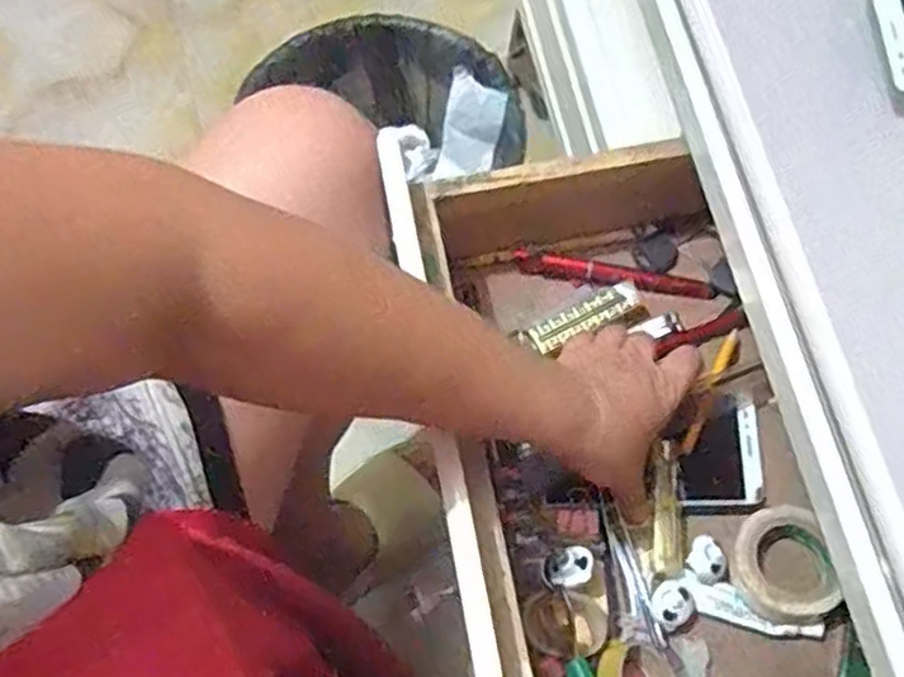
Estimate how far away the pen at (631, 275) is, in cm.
55.0
